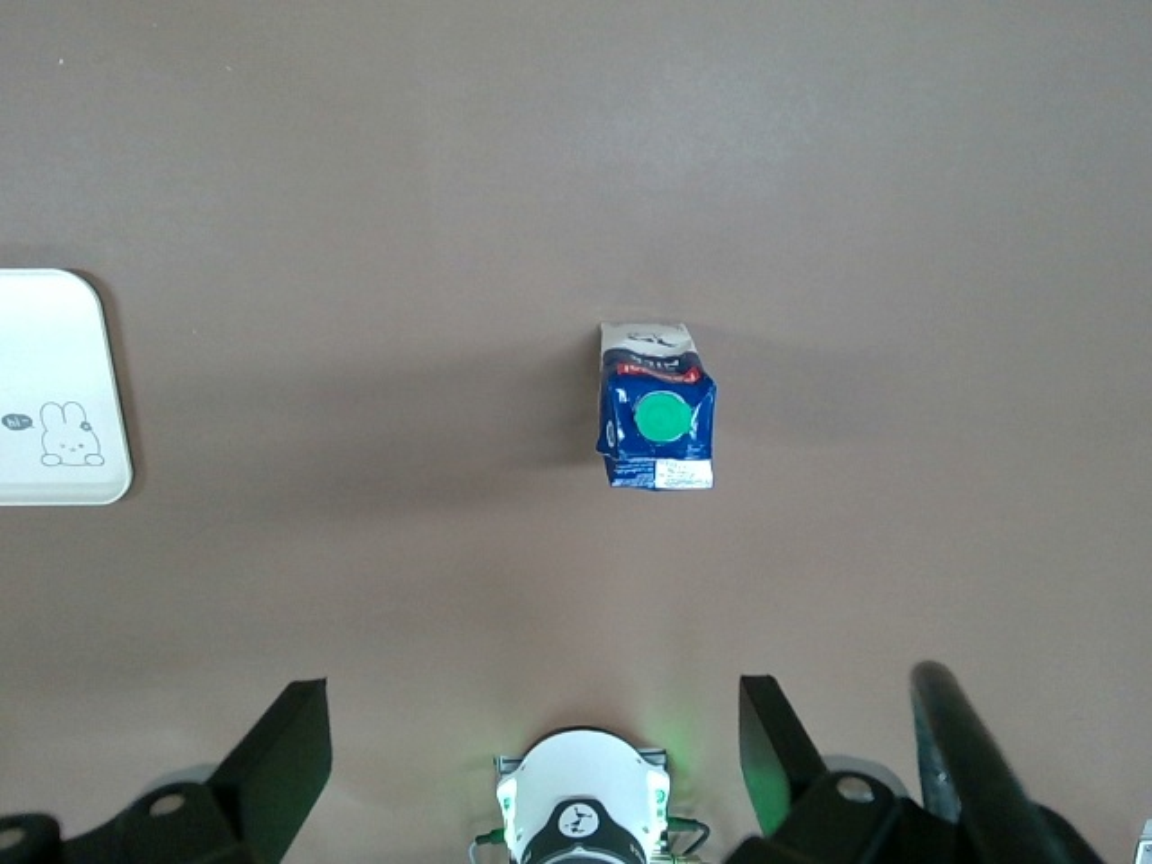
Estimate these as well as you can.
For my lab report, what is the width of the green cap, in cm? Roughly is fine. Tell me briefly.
4 cm or so.

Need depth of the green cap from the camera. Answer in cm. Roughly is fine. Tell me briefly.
44 cm.

